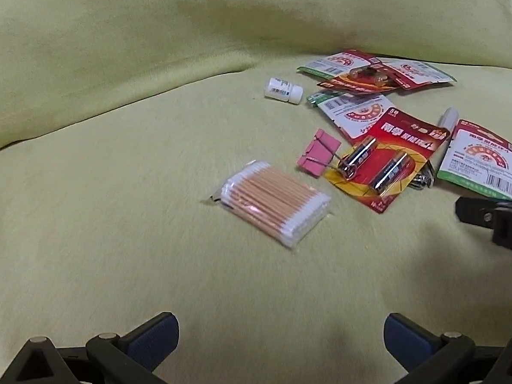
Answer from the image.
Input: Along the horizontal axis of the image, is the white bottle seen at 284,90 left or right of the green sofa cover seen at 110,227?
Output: right
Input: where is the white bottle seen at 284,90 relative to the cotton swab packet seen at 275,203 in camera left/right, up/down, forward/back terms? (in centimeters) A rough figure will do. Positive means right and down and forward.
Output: (0, -16, 14)
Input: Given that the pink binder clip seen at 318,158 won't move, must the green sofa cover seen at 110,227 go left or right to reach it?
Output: right
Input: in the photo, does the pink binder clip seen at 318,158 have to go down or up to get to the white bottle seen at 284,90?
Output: up
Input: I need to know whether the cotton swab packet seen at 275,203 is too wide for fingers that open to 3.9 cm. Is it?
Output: yes
